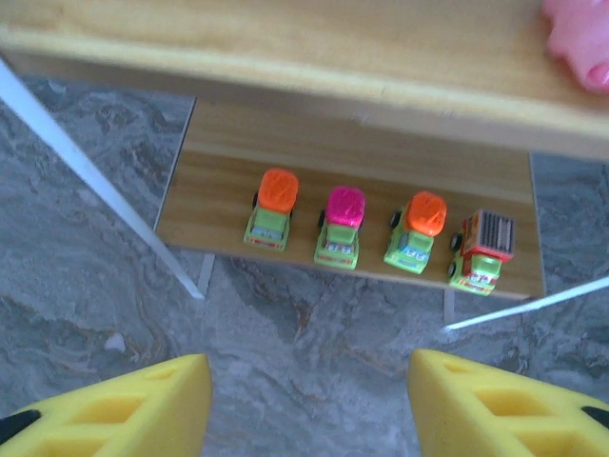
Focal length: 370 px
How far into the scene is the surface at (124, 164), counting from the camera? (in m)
0.466 m
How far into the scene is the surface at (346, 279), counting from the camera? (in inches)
17.1 in
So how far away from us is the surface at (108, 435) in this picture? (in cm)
5.8 cm
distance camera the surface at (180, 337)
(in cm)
39.6 cm
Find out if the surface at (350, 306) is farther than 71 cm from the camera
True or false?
false
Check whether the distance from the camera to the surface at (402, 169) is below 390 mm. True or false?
true
